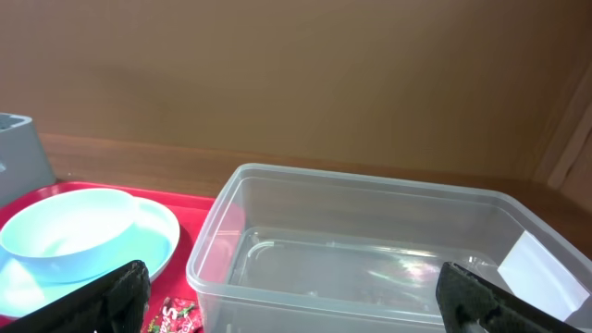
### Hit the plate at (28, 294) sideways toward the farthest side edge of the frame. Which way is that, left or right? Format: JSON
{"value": "right"}

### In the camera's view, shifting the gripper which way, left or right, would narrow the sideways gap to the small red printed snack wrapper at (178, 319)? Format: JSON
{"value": "left"}

